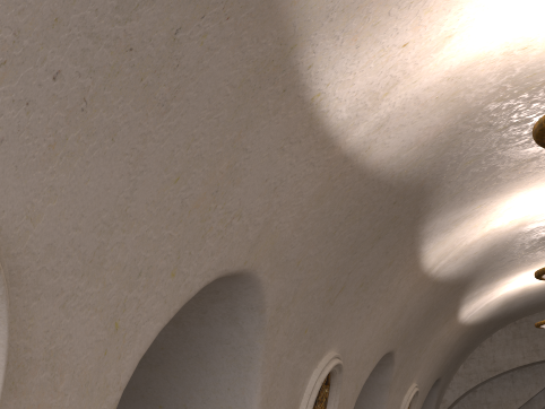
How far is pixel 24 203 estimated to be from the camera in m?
3.45

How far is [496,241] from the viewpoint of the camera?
1094 cm

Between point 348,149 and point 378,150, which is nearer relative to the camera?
point 348,149

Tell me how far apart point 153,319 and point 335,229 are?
2.27 meters

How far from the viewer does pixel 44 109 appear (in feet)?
10.9

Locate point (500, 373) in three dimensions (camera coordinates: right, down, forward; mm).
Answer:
(4343, 3214, 18769)

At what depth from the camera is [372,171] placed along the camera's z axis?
6.49 metres

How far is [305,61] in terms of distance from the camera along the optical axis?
4636 mm

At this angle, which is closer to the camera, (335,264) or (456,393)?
(335,264)

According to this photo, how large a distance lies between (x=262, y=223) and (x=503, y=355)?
1426 centimetres

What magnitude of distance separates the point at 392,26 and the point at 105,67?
6.11 feet

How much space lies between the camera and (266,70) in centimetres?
443

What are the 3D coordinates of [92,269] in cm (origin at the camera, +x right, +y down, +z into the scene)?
(-72, 26, 405)

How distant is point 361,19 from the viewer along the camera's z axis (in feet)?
15.3

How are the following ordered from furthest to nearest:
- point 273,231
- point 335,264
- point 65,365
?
1. point 335,264
2. point 273,231
3. point 65,365

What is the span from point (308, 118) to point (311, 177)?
702mm

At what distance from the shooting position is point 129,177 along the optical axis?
13.2 feet

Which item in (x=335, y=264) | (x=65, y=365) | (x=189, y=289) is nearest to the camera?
(x=65, y=365)

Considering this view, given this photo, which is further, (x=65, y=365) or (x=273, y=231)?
(x=273, y=231)

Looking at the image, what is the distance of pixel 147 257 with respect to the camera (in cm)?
449

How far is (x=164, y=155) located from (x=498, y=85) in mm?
2888

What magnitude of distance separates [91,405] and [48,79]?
1.67 metres

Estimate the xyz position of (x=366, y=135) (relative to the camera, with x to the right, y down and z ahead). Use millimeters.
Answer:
(555, -406, 5917)
